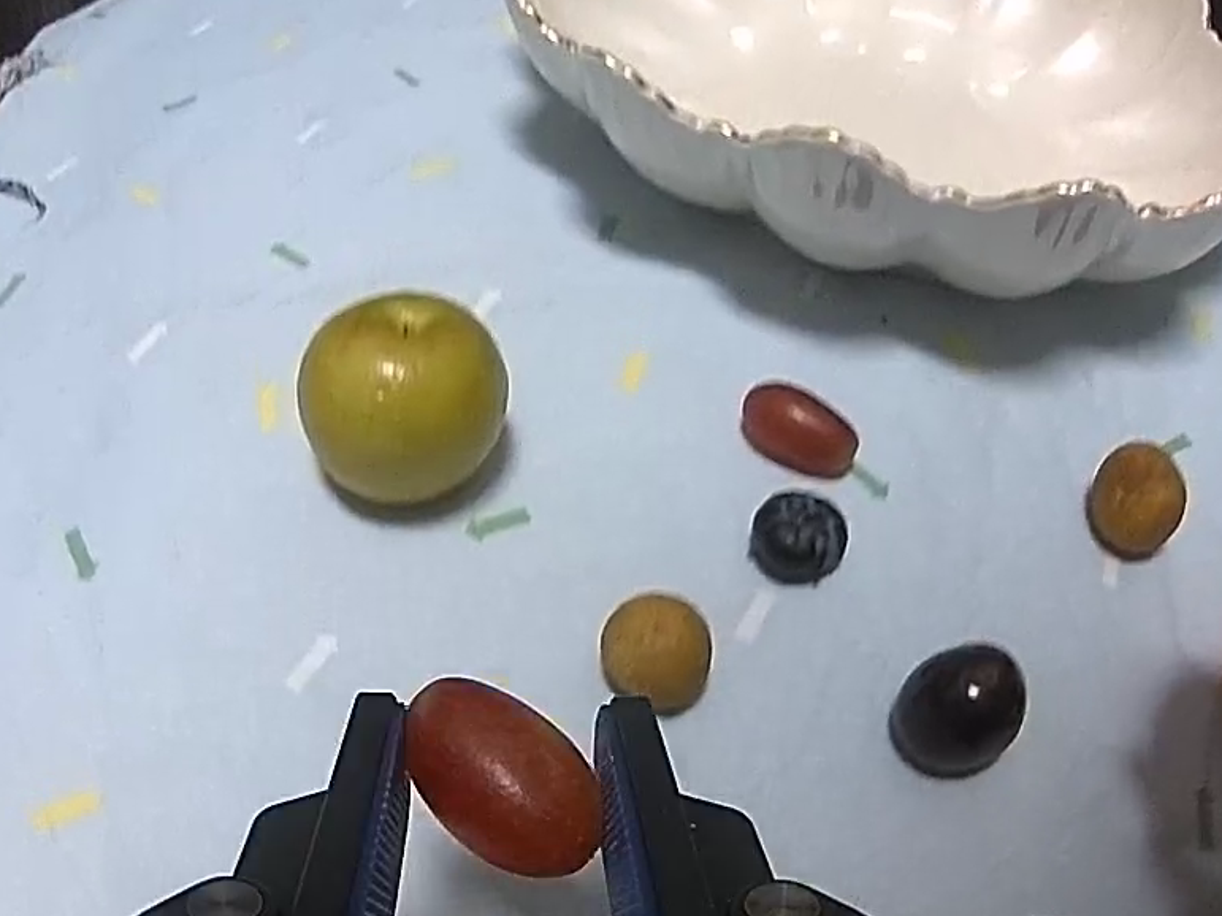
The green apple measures 4.5 centimetres across.
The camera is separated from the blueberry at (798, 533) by 20.5 centimetres.
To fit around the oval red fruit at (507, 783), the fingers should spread 1.8 centimetres.
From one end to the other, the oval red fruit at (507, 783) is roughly 2.9 centimetres.
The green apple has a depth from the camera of 20.2 centimetres.
